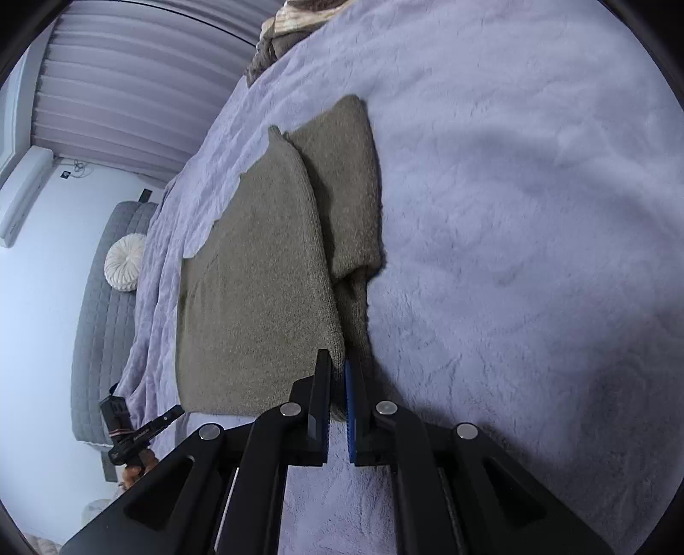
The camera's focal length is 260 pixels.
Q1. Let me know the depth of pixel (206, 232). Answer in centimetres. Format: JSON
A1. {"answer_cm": 44.7}

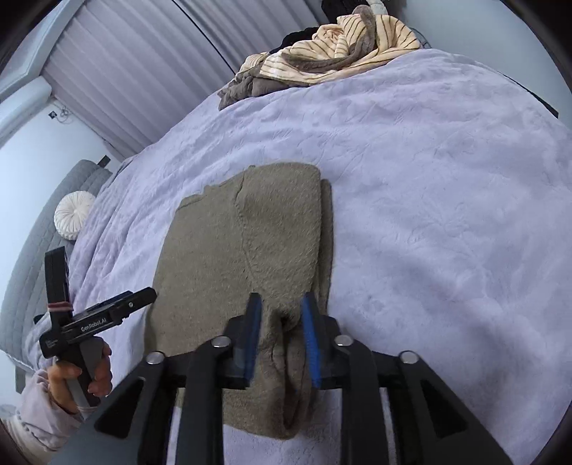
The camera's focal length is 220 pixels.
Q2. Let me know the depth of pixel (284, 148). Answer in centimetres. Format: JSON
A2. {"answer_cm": 28.3}

